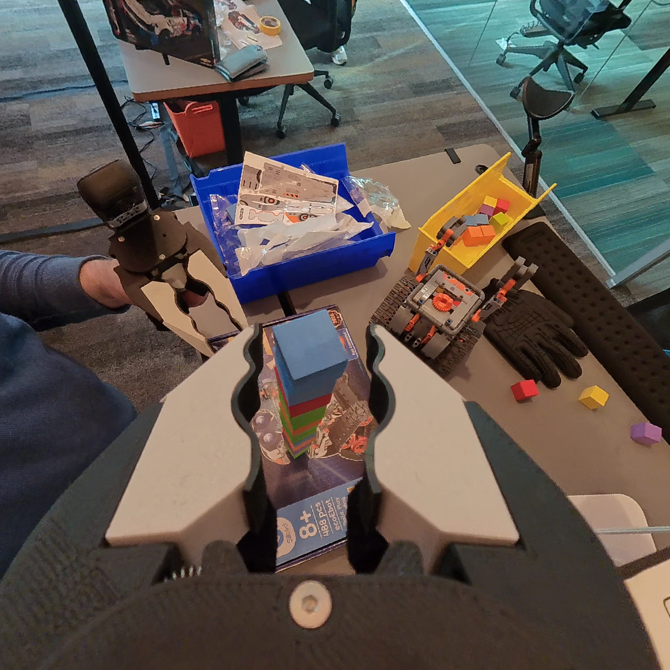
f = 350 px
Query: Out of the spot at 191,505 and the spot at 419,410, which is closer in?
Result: the spot at 191,505
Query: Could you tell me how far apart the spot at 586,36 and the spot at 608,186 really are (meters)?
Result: 0.99 m
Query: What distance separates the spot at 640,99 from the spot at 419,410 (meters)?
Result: 4.21 m
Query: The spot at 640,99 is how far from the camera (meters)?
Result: 3.06 m
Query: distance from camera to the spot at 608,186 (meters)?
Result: 2.57 m
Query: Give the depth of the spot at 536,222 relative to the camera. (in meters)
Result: 0.75 m
